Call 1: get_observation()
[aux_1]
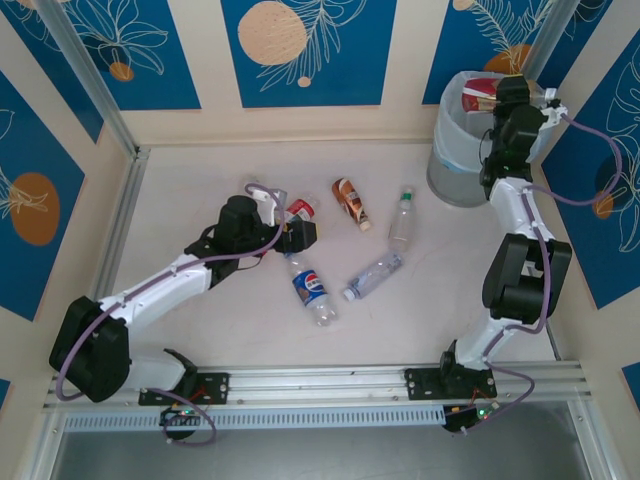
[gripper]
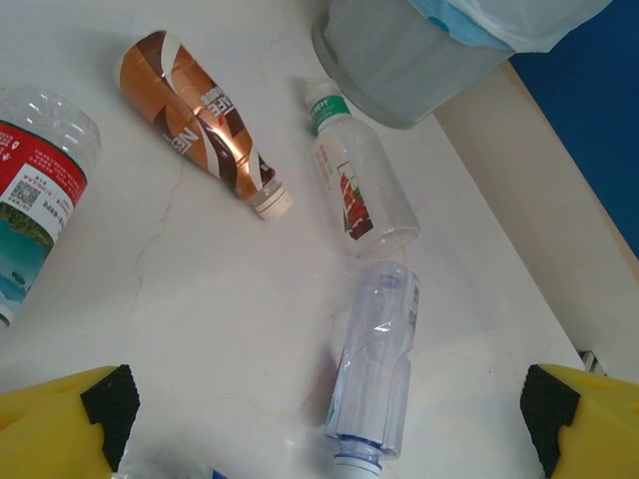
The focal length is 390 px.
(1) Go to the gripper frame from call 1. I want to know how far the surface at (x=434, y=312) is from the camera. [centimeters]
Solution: 43 centimeters
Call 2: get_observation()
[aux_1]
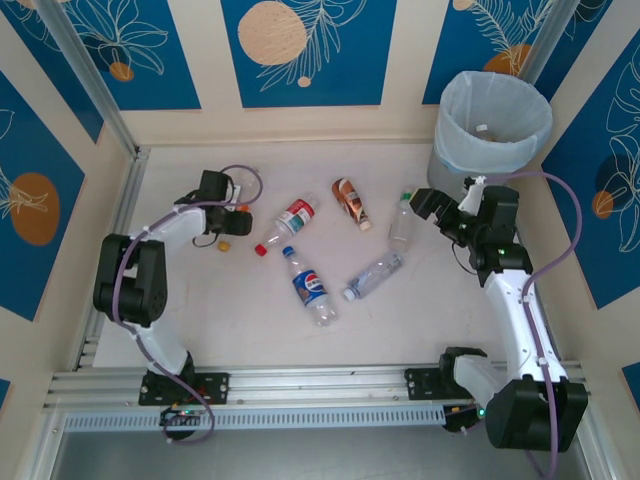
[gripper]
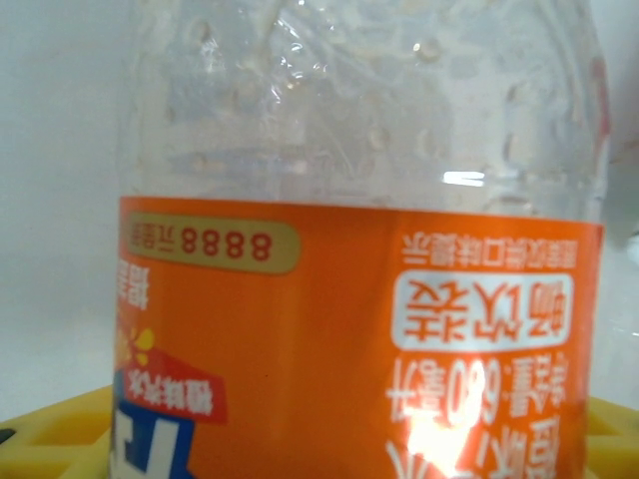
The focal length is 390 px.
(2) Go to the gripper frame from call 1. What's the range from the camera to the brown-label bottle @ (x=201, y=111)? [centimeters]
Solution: 29 centimeters
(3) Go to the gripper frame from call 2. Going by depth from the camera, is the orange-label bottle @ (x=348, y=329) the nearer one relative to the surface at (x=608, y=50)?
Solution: yep
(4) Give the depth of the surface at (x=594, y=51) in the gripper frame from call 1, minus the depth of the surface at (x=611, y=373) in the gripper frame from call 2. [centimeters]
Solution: 39 centimeters
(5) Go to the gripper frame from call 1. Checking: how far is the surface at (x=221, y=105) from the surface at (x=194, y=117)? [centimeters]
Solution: 2 centimeters
